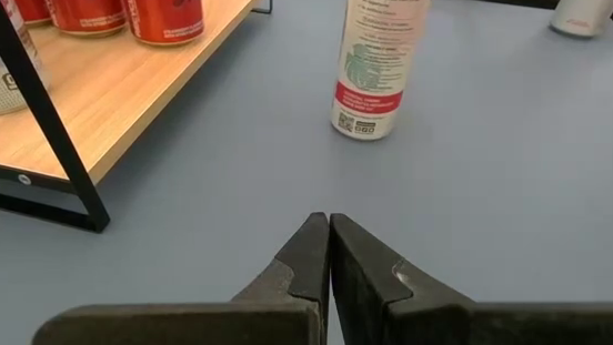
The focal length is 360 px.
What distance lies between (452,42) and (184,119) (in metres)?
0.376

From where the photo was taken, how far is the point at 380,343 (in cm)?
6.1

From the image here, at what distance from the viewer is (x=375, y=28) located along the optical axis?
243 mm

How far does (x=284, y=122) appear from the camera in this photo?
0.328 m

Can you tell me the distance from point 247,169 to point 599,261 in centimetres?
25.1

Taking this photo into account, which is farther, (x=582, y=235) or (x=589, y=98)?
(x=589, y=98)

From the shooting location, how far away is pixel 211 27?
357mm

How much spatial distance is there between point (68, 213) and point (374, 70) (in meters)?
0.233

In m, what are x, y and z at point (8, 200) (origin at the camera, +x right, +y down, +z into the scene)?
(-0.202, 0.019, 0.234)

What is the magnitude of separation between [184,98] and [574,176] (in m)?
0.353

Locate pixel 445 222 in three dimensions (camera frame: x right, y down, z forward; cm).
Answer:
(9.8, 3.5, 25.6)

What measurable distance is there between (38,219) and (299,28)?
384mm

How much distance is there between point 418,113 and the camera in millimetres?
358

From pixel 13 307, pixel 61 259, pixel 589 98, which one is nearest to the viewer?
pixel 13 307

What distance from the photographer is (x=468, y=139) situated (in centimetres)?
33.3

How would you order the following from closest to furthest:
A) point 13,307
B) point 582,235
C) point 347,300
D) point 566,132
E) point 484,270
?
point 347,300 → point 13,307 → point 484,270 → point 582,235 → point 566,132

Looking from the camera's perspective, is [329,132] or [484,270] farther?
[329,132]

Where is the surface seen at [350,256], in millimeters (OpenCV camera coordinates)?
(9, 18, 79)

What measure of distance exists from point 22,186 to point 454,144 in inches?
13.53

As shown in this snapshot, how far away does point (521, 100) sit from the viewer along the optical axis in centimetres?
39.2

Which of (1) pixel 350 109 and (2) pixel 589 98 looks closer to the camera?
(1) pixel 350 109

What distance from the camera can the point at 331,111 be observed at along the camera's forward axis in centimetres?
32.2

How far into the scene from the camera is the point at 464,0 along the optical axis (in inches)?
25.08
